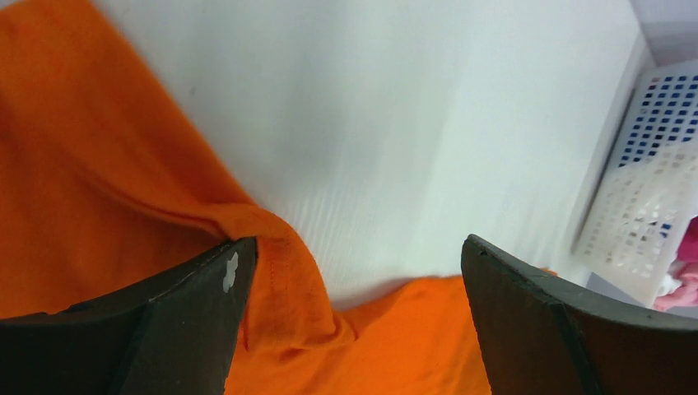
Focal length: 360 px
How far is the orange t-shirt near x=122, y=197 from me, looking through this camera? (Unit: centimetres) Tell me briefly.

Somewhere near 11.6 cm.

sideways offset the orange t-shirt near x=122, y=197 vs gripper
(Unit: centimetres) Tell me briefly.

Around 7.7 cm left.

